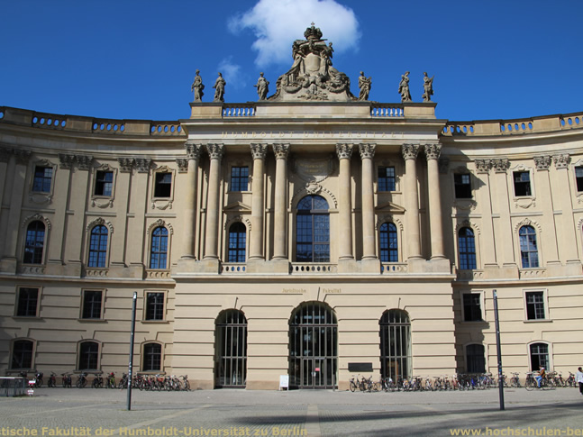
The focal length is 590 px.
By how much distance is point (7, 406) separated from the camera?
25239 mm

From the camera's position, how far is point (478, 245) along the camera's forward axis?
4357 cm

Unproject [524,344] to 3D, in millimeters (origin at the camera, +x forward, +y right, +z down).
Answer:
(41133, 16415, 8872)

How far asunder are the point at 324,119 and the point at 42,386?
26.9 m

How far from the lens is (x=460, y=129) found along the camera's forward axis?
1803 inches

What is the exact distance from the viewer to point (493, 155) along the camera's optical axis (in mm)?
45175

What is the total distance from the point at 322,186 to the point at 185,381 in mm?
16751

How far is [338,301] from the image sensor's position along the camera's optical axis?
39.0 metres

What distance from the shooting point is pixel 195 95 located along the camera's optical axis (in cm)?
4438

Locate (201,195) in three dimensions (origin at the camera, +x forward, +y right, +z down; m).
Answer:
(43.68, -6.68, -1.74)

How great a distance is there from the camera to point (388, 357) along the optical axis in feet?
127

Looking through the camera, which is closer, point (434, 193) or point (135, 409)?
point (135, 409)

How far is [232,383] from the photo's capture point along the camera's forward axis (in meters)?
38.8

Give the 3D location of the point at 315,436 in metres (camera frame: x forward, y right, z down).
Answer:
(16.84, 0.70, 6.25)

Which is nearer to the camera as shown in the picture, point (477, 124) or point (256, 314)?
point (256, 314)

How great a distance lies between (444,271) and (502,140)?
1245 cm

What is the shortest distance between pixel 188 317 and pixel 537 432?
25716 mm

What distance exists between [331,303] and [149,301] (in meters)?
13.6

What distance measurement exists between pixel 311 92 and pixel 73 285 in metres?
22.4

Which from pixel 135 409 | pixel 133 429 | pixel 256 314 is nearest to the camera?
pixel 133 429

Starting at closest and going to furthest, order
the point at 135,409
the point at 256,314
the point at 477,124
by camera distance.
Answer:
the point at 135,409
the point at 256,314
the point at 477,124

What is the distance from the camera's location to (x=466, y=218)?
44051mm

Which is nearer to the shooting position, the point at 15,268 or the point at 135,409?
the point at 135,409
